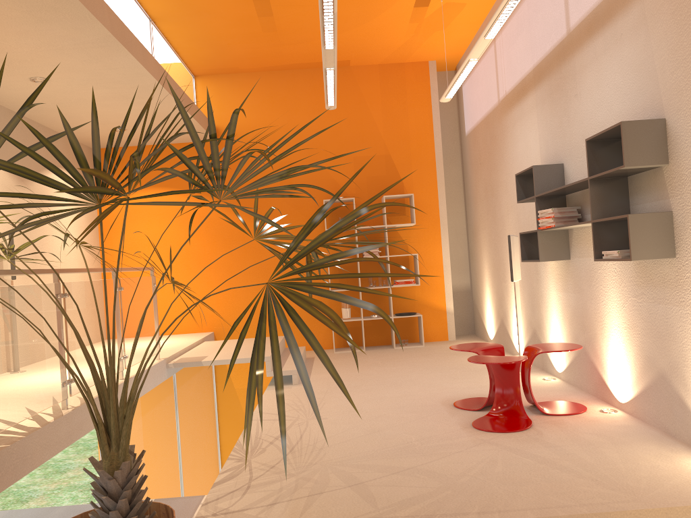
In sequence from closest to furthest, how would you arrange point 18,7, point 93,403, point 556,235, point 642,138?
1. point 93,403
2. point 642,138
3. point 18,7
4. point 556,235

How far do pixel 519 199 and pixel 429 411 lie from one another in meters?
2.10

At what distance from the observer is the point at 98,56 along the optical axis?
4.80 metres

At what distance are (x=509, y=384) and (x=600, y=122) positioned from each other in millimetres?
1939

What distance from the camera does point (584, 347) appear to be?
4732 millimetres

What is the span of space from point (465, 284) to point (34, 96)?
23.2 feet

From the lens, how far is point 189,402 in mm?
6764

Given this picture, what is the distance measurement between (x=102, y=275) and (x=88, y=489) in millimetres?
4604

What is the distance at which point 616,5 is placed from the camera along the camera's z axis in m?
3.84

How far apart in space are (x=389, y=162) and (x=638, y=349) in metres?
4.91

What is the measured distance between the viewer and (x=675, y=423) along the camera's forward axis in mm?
3495

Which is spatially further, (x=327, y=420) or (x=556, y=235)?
(x=556, y=235)

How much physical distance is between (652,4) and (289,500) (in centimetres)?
338

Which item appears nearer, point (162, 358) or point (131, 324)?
point (131, 324)

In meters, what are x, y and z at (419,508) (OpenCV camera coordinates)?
(0.34, 1.15, 2.77)

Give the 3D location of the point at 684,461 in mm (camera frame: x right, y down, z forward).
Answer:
(1768, 1057, 3119)

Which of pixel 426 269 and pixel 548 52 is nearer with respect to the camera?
pixel 548 52

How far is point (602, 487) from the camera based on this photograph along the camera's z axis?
286cm

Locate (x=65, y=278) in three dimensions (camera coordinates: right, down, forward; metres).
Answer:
(-3.29, 0.23, 7.03)

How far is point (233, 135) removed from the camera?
2.20m

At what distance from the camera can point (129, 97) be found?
5.94m

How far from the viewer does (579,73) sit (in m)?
4.46

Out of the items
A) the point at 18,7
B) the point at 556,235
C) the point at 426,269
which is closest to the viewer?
the point at 18,7
